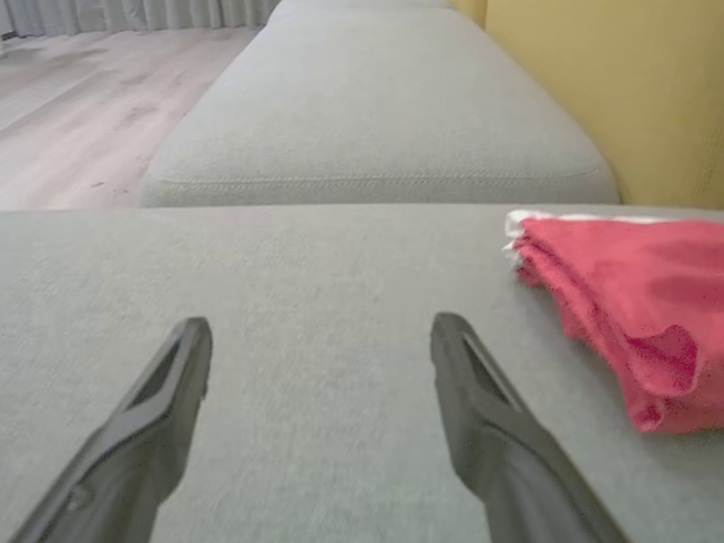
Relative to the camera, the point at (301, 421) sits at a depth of 0.239 m.
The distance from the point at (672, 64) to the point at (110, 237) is 0.556 m.
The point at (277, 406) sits 0.245 m from the camera.
